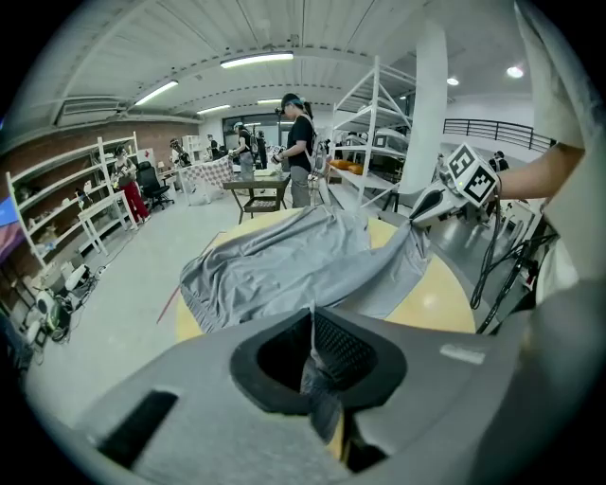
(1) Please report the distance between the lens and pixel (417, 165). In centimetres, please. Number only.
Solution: 113.6
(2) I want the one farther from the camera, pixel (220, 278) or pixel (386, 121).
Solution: pixel (386, 121)
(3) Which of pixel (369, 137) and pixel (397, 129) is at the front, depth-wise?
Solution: pixel (369, 137)
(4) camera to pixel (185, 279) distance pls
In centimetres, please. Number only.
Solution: 18.9
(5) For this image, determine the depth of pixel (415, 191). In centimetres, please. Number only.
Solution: 126.6
